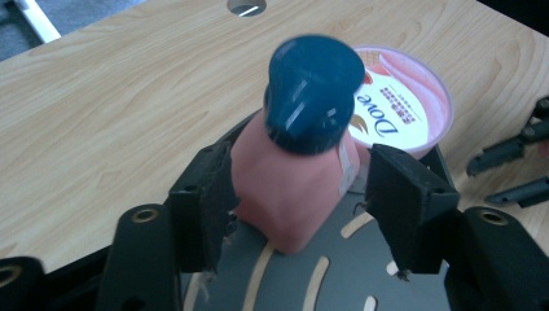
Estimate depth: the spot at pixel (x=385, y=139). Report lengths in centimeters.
17.6 cm.
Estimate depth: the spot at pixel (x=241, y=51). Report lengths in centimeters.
31.3 cm.
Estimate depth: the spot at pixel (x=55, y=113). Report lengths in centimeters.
26.0 cm.
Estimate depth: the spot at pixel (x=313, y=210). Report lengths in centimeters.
17.0 cm.
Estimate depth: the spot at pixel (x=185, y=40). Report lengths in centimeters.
31.7 cm.
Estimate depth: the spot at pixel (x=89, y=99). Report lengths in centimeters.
27.0 cm.
